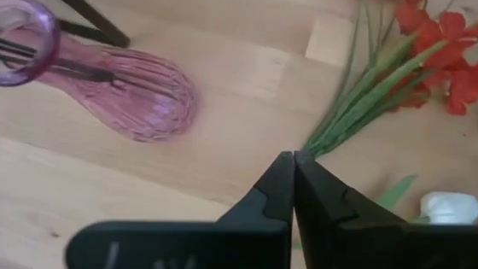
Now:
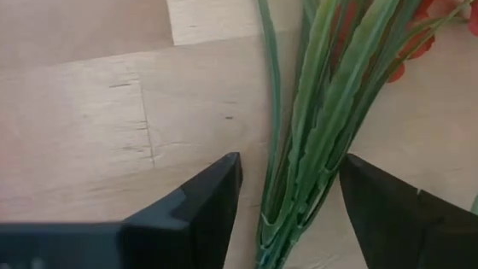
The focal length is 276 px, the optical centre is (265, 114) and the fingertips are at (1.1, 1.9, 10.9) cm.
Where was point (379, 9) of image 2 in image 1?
[393, 78]
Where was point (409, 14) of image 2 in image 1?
[410, 87]
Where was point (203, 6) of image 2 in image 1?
[325, 44]
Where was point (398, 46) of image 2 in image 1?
[398, 97]
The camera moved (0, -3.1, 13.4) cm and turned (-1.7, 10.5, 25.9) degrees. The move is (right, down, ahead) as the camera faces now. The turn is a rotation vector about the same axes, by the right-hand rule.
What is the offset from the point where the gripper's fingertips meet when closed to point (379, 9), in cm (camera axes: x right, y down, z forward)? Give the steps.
In image 1: (393, 78)
Lens distortion: small
With the camera's turn undone = (393, 78) rotated by (1.7, -10.5, -25.9) degrees = (310, 33)
Shift in x = 310 - 379 = -69 px
Pixels from centre = 310 - 265 = 45 px
Depth = (focal length * move right - pixels from centre * move ahead) / shift = (276 * 0 - 45 * 13.4) / (-69) = (0 - 603) / (-69) = -603 / (-69) = 8.7 cm
Right of the camera = (x - centre x) * depth / focal length = (379 - 265) * 8.7 / 276 = 3.6 cm
Down from the camera = (y - centre y) * depth / focal length = (9 - 114) * 8.7 / 276 = -3.3 cm
Offset = (right, down, depth) - fingertips = (3.6, -3.3, 8.7) - (1.1, 1.9, 10.9) = (2.5, -5.2, -2.2) cm
Between the fingers? no
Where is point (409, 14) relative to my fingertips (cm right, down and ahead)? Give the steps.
In image 1: (410, 87)
Lens distortion: small
With the camera's turn undone = (410, 87) rotated by (1.7, -10.5, -25.9) degrees = (327, 35)
Shift in x = 327 - 409 = -82 px
Pixels from centre = 327 - 265 = 62 px
Depth = (focal length * move right - pixels from centre * move ahead) / shift = (276 * 0 - 62 * 13.4) / (-82) = (0 - 830.8) / (-82) = -830.8 / (-82) = 10.1 cm
Right of the camera = (x - centre x) * depth / focal length = (409 - 265) * 10.1 / 276 = 5.3 cm
Down from the camera = (y - centre y) * depth / focal length = (14 - 114) * 10.1 / 276 = -3.7 cm
Offset = (right, down, depth) - fingertips = (5.3, -3.7, 10.1) - (1.1, 1.9, 10.9) = (4.2, -5.6, -0.8) cm
Between the fingers? no
